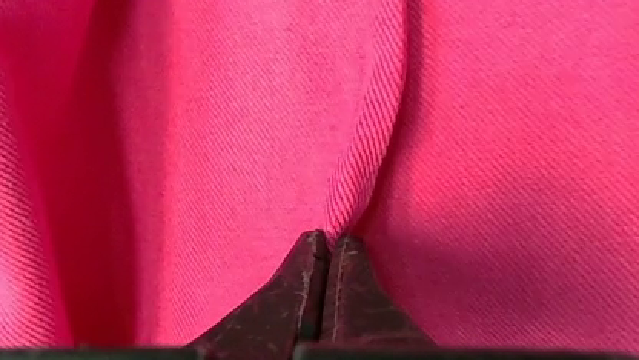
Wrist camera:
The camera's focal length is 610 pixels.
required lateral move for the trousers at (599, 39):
right
